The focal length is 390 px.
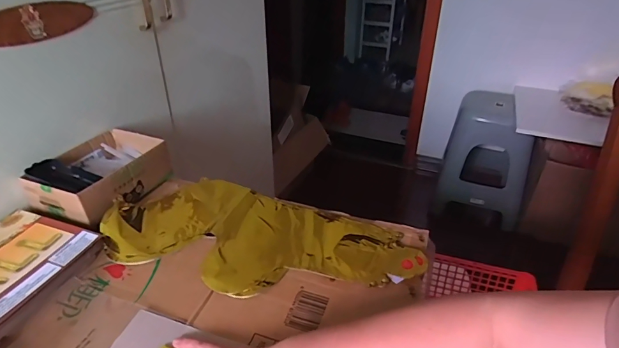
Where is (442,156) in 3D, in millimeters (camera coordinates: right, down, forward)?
(864, -114, 2559)

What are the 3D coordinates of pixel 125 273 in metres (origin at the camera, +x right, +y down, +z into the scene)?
(-0.246, 0.132, 0.526)

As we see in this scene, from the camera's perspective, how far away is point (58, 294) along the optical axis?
485 mm

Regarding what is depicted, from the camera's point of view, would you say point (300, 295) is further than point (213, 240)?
No

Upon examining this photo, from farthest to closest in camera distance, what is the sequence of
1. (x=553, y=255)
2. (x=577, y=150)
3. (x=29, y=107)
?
(x=553, y=255), (x=577, y=150), (x=29, y=107)

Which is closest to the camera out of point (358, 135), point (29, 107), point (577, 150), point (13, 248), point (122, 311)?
point (122, 311)

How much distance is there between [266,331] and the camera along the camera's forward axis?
17.87 inches

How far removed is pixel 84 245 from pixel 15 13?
333 mm

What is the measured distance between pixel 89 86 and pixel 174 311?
1.518 feet

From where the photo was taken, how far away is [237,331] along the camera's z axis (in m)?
0.452

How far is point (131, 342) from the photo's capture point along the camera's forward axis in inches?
17.03

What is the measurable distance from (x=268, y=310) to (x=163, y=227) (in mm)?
228

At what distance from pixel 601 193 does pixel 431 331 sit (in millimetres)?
711

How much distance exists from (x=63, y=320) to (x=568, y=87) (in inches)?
106.48

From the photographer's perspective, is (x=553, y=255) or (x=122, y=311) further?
(x=553, y=255)

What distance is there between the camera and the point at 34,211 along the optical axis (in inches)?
24.14

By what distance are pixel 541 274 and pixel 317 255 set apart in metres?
2.022

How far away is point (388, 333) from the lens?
35.1 centimetres

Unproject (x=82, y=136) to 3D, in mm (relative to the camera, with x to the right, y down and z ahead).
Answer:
(-414, -68, 720)

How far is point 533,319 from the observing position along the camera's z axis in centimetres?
31.7

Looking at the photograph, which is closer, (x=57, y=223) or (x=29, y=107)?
(x=57, y=223)

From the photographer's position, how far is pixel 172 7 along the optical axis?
82.0 cm

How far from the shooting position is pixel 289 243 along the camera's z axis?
57.4 cm
